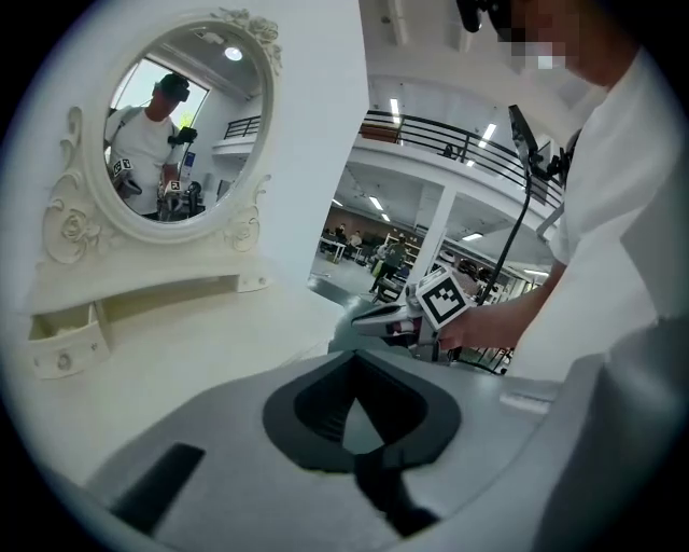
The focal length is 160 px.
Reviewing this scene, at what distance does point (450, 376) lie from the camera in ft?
0.215

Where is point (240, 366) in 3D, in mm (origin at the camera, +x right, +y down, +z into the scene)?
(-213, 184, 267)

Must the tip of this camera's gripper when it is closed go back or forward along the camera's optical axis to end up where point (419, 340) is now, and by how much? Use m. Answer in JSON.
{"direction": "forward", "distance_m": 0.115}

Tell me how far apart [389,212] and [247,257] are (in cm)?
522.2

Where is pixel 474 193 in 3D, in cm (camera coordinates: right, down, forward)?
(221.4, -141.2, 222.4)

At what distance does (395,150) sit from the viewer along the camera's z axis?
97.31 inches

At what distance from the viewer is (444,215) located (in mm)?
2468

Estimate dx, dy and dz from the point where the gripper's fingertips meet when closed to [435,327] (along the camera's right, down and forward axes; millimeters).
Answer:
(121, 23, 103)

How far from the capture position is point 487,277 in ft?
8.049

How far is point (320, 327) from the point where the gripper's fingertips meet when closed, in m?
0.426

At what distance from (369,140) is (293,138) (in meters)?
2.962

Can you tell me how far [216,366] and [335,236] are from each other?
5.429 m

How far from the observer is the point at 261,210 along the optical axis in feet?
1.866

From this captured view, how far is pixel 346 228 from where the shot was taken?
5.553m

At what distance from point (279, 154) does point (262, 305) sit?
0.565 metres

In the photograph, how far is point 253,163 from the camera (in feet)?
1.459

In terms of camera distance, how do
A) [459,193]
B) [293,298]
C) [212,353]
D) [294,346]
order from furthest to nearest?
1. [459,193]
2. [293,298]
3. [294,346]
4. [212,353]

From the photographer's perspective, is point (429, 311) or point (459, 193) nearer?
point (429, 311)

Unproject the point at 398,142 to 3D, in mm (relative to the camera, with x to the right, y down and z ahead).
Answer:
(1091, -2771, 2776)

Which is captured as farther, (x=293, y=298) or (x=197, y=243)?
(x=293, y=298)

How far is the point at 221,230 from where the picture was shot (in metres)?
0.448

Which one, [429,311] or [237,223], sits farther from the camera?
[237,223]

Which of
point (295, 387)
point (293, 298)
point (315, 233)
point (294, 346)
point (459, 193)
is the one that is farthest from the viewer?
point (459, 193)

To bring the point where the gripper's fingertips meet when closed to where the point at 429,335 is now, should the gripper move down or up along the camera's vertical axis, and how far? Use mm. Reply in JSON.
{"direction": "down", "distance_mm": 38}

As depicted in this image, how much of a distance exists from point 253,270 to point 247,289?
0.249 ft

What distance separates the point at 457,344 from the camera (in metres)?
0.224

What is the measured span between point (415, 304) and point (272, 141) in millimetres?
663
